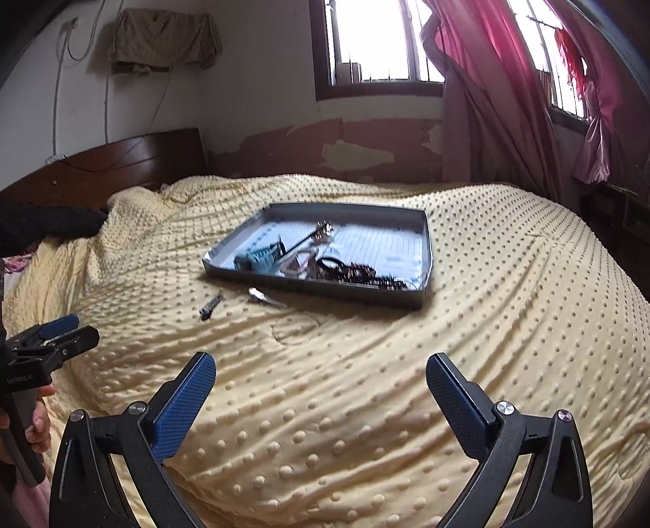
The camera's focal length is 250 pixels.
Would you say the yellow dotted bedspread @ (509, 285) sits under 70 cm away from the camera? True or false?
True.
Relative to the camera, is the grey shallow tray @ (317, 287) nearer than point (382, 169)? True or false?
True.
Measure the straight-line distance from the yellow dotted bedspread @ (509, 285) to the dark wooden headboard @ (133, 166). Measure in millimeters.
~1592 mm
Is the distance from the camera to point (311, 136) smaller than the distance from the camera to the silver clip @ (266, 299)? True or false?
False.
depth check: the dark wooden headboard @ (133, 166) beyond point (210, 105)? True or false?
False.
